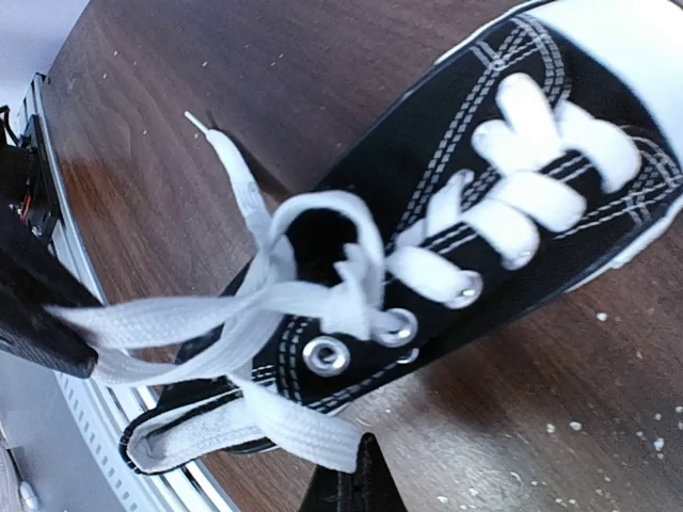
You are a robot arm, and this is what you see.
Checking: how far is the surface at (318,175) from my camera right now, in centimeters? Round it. That's 15 centimeters.
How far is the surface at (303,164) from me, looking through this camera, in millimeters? It's about 155 millimeters away.
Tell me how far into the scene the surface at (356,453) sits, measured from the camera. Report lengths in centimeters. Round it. The depth is 8 centimeters.
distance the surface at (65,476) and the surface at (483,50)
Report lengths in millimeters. Roughly 483 millimeters.
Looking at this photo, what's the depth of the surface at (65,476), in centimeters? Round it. 25 centimeters.
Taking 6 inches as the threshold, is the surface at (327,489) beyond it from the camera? No.
